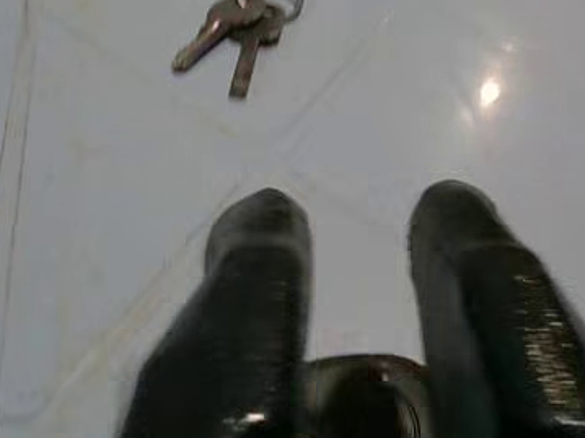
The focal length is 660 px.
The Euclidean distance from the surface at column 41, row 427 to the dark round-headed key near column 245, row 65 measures 12.4 cm.
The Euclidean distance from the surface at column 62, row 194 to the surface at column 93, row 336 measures 4.4 cm.
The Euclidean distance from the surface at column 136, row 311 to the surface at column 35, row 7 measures 13.4 cm.
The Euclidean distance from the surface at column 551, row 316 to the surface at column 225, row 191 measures 12.0 cm.
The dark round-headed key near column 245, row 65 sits 21.0 cm from the camera.
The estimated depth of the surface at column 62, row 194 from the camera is 17.1 cm.
